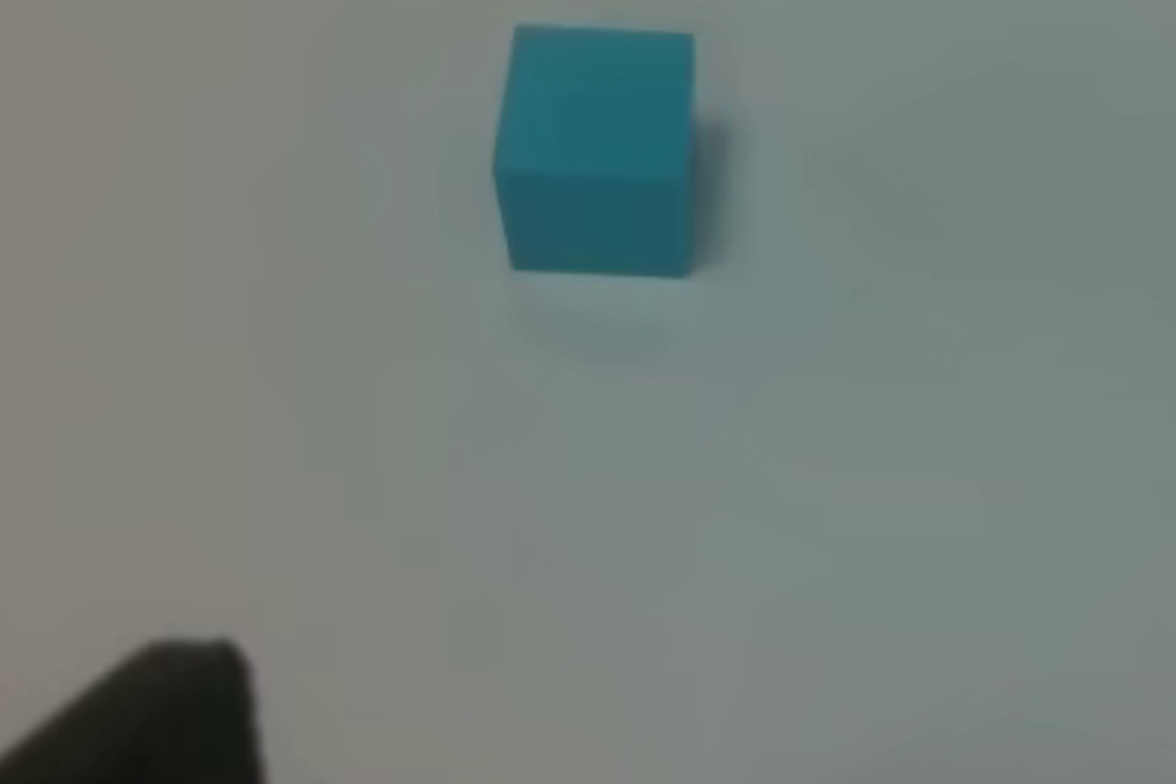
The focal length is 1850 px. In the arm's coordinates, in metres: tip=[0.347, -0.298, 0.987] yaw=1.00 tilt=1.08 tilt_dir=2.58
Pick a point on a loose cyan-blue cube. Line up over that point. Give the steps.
Loose cyan-blue cube: at (600, 147)
Spot straight below the gripper: below the image
Error right in the image: about -0.047 m
Error up in the image: about 0.211 m
Image right, in the arm's axes = (cos(yaw), sin(yaw)) = (cos(1.00), sin(1.00)) = (0.540, 0.841)
Image up, in the arm's axes = (-sin(yaw), cos(yaw)) = (-0.841, 0.540)
Move = error right * image right + error up * image up = -0.047 * (0.540, 0.841) + 0.211 * (-0.841, 0.540) = (-0.203, 0.074) m
Goal = tip + move = (0.347, -0.298) + (-0.203, 0.074) = (0.144, -0.224) m
Length of the move = sqrt((-0.203)^2 + 0.074^2) = 0.216 m
Lined up to begin with (within 0.02 m)? 0.216 >= 0.02, so no
